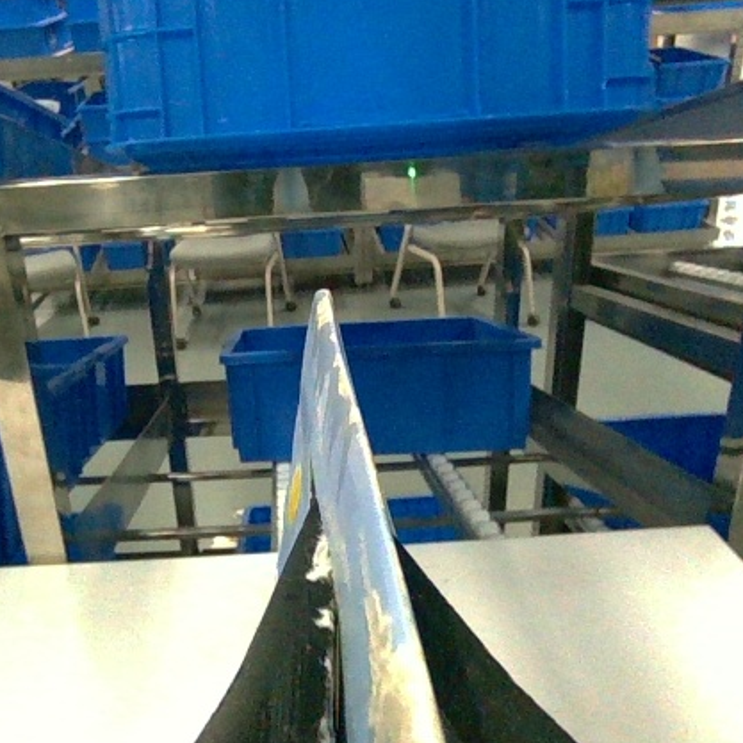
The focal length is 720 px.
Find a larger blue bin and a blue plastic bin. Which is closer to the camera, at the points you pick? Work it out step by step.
Larger blue bin: pixel (268, 43), depth ≈ 51.6 cm
Blue plastic bin: pixel (442, 383), depth ≈ 106.6 cm
Compare the depths: 51.6 < 106.6
Closer: larger blue bin
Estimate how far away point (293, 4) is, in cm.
51.1
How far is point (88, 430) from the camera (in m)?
1.114
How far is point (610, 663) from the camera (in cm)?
51.8
